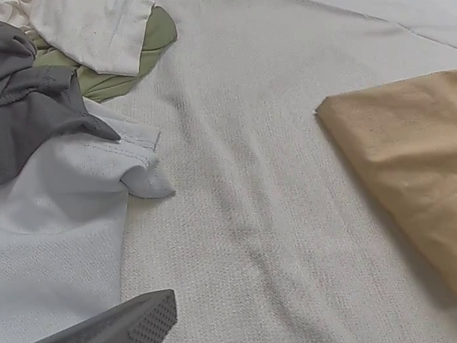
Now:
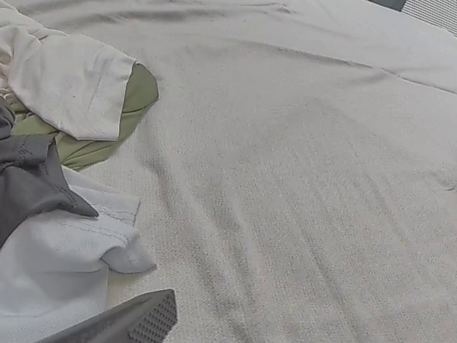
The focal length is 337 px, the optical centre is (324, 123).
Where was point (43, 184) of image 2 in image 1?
[65, 109]
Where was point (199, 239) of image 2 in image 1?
[217, 168]
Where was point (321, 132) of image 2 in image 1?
[336, 77]
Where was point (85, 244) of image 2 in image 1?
[107, 163]
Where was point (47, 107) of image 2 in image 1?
[69, 43]
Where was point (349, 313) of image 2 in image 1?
[363, 246]
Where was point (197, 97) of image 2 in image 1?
[215, 39]
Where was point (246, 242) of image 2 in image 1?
[263, 173]
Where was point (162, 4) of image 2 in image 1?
out of view
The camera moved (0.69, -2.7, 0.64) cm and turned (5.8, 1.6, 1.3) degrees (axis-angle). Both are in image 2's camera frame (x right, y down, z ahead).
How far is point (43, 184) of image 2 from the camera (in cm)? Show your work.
In image 1: (65, 109)
Lens distortion: too large to triangulate
Depth ≈ 18.7 cm
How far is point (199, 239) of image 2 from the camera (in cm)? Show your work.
In image 1: (217, 168)
Lens distortion: too large to triangulate
Depth ≈ 25.1 cm
